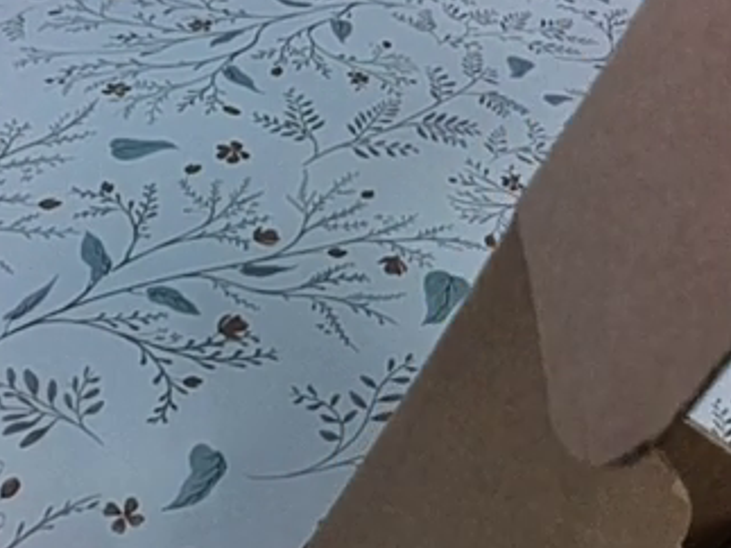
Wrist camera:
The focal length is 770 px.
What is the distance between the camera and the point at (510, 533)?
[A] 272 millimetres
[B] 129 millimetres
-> B
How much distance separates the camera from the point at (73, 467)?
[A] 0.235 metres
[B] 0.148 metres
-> A
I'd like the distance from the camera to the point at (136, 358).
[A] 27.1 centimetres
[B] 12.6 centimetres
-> A
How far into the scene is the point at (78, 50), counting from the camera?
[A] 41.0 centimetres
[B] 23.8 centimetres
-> A
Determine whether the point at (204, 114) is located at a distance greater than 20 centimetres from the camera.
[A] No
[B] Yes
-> B
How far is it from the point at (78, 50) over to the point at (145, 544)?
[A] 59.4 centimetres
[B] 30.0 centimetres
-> B
